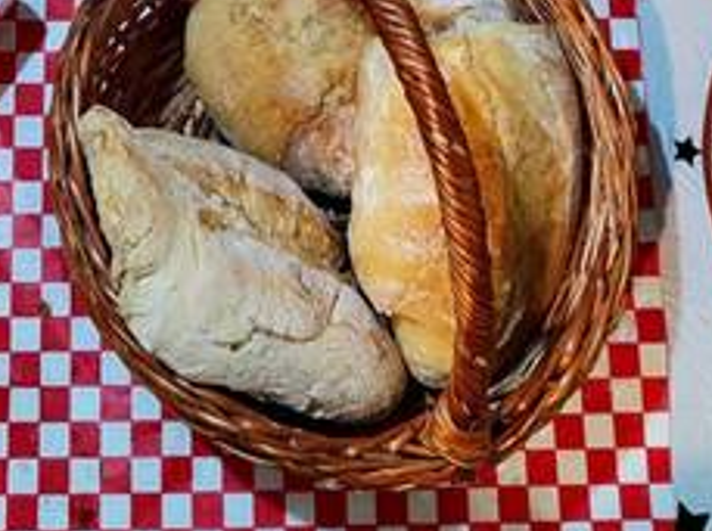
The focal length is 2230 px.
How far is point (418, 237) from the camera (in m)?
0.880
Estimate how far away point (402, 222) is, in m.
0.881
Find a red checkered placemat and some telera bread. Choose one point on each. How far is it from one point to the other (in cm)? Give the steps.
Red checkered placemat: at (150, 461), depth ≈ 96.1 cm
Telera bread: at (511, 184), depth ≈ 89.6 cm
Gap across the image ≈ 19.2 cm
Depth gap = 96.1 - 89.6 = 6.5 cm
Distance = √(gap across the image² + depth gap²) = √(19.2² + 6.5²) = 20.3 cm
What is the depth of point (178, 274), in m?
0.860
